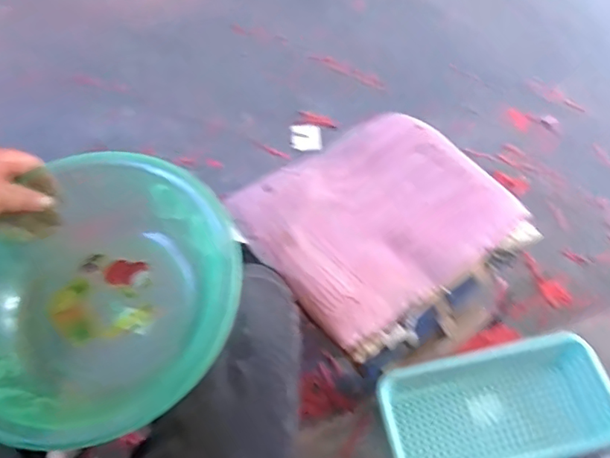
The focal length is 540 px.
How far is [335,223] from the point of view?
71.6cm

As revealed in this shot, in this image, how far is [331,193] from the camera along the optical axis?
0.74 meters

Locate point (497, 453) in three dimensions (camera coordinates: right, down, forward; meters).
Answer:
(0.225, 0.262, 0.629)

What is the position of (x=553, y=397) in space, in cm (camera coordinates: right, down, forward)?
(30.0, 20.3, 64.5)

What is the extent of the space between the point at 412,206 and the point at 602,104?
0.77m

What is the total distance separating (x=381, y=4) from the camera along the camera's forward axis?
147.4 centimetres

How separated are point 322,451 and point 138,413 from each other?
306mm

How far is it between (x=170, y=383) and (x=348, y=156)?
0.44 metres

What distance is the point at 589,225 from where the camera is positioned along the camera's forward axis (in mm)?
1021

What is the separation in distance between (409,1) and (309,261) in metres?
1.07

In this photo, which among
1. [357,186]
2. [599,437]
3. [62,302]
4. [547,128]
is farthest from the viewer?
[547,128]

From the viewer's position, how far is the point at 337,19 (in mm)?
1498

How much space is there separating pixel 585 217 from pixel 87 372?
0.93 metres

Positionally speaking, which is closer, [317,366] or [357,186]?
[357,186]

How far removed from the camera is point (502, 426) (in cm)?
64.3

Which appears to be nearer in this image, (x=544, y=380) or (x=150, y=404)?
(x=150, y=404)

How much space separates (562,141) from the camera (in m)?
1.17

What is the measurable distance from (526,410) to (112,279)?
1.622 feet

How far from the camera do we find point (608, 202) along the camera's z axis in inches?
41.76

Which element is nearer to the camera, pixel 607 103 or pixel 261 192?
pixel 261 192

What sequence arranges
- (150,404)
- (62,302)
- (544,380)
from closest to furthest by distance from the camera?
(150,404), (62,302), (544,380)

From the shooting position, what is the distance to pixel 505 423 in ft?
2.11

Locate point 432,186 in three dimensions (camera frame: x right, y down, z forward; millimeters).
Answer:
(179, -60, 753)
